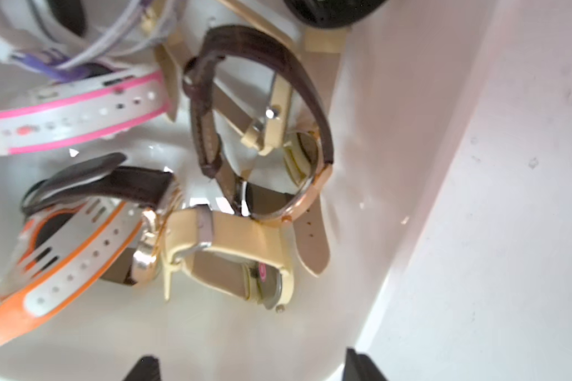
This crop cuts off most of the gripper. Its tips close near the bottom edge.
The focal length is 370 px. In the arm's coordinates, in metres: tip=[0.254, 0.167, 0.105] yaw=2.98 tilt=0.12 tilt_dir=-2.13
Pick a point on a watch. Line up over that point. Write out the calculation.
Watch: at (65, 114)
Going straight down, the gripper lands at: (255, 261)
Error right in the image ≈ -0.059 m
Error up in the image ≈ 0.053 m
Image right, in the arm's axes = (cos(yaw), sin(yaw)) = (cos(2.98), sin(2.98)) = (-0.987, 0.161)
Image up, in the arm's axes = (-sin(yaw), cos(yaw)) = (-0.161, -0.987)
Move = error right × image right + error up × image up = -0.059 × (-0.987, 0.161) + 0.053 × (-0.161, -0.987) = (0.050, -0.062) m
Goal = tip + move = (0.254, 0.167) + (0.050, -0.062) = (0.304, 0.105) m
Distance to move = √(0.050² + (-0.062)²) = 0.080 m
Lined up before the move (within 0.02 m)? 0.080 ≥ 0.02, so no
